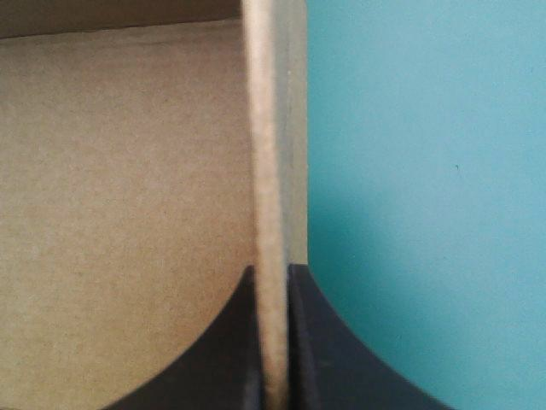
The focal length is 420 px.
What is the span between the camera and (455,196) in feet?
0.972

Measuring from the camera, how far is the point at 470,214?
29.1 centimetres

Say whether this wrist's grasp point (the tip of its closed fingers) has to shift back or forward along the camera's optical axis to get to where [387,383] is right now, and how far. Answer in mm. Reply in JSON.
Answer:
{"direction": "back", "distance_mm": 55}

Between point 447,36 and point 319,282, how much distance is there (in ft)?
0.692

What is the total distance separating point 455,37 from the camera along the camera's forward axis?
12.75 inches

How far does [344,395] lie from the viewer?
6.3cm

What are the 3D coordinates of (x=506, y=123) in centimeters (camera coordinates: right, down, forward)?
(16.4, -4.3, 29.8)

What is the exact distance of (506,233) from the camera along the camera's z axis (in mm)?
282

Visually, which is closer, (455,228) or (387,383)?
(387,383)

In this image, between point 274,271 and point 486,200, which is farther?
point 486,200

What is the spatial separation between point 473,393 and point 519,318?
0.180 feet

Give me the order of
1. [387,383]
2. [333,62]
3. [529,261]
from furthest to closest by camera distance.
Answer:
[333,62] → [529,261] → [387,383]

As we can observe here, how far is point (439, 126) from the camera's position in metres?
0.311

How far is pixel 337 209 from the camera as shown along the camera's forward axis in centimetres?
31.8

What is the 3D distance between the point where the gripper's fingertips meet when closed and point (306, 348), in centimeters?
4.5

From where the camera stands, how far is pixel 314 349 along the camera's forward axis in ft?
0.255

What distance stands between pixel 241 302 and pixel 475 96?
279 mm

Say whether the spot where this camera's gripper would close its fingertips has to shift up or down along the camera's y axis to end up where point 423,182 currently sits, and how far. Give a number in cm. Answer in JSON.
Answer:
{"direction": "up", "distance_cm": 3.4}

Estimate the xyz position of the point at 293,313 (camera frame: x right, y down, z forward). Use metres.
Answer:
(0.005, 0.028, 0.094)

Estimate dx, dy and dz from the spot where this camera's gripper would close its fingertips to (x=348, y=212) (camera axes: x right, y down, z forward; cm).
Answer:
(5.6, -1.2, 19.2)

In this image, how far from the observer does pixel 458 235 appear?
0.290 metres

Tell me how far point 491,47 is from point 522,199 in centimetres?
11.6

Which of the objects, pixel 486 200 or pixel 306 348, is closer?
pixel 306 348

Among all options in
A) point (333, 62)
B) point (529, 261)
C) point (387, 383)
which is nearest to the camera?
point (387, 383)

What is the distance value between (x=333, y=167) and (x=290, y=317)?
0.237 metres

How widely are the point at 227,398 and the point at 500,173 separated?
28.5 cm

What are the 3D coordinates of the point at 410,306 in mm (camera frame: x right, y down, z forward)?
(94, 82, 287)
